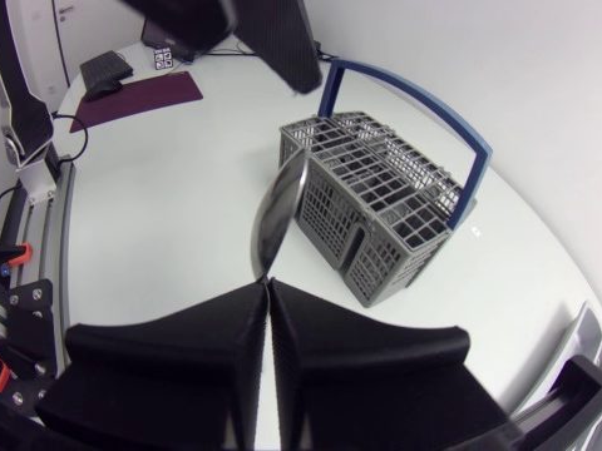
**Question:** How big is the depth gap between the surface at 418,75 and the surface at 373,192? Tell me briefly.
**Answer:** 43.2 centimetres farther.

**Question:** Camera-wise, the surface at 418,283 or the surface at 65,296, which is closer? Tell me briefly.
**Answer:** The surface at 65,296 is the nearer one.

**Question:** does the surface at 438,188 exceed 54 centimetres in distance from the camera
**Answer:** No.

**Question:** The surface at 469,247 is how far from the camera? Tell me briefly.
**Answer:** 41.0 centimetres or so.

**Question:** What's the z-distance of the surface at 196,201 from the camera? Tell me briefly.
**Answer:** Roughly 39.6 centimetres from the viewpoint.

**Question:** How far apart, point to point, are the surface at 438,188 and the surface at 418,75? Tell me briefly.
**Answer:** Looks like 60.1 centimetres.

